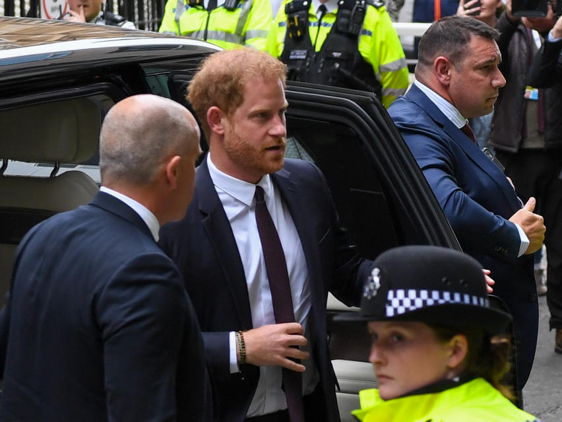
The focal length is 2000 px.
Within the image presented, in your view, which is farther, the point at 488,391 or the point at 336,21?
the point at 336,21

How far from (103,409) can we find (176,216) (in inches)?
21.3

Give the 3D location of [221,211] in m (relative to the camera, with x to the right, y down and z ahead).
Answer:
(-0.16, 0.00, 5.29)

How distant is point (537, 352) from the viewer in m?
12.0

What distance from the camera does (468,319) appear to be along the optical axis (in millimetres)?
3344

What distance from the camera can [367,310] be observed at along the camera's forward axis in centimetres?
350

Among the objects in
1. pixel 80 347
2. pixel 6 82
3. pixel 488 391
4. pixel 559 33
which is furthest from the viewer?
pixel 559 33

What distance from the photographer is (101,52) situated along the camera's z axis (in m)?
5.77

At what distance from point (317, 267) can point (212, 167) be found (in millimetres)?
407

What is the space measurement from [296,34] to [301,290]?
6.74 metres

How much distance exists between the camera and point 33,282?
13.7 ft

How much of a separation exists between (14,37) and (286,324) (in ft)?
4.00

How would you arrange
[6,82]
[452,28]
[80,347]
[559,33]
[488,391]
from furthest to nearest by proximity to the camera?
[559,33] → [452,28] → [6,82] → [80,347] → [488,391]

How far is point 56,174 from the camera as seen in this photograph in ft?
23.1

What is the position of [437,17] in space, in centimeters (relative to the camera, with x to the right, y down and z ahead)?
(139, -172, 1783)

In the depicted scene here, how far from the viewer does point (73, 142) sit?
6.43m

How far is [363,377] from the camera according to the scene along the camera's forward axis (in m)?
7.00

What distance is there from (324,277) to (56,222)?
4.49 ft

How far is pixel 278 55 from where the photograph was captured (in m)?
12.3

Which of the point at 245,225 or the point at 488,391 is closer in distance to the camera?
the point at 488,391

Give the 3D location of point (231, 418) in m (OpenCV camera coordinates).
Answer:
(-0.13, 0.54, 5.21)

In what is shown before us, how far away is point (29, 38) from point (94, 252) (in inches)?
70.7
